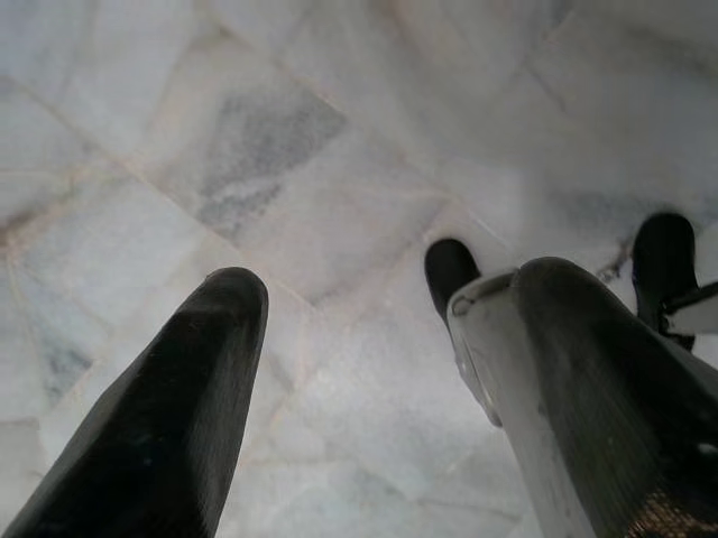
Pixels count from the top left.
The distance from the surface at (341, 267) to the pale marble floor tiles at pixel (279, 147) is 19.2 cm.
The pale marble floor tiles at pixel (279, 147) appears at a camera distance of 64.9 cm.
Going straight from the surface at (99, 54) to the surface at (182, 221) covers 27.7 cm.
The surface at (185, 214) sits 67.6 cm from the camera.
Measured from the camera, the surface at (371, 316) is 65.2 cm away.
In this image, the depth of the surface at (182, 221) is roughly 67.8 cm.
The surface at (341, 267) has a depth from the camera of 65.2 cm.
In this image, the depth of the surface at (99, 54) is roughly 67.4 cm.
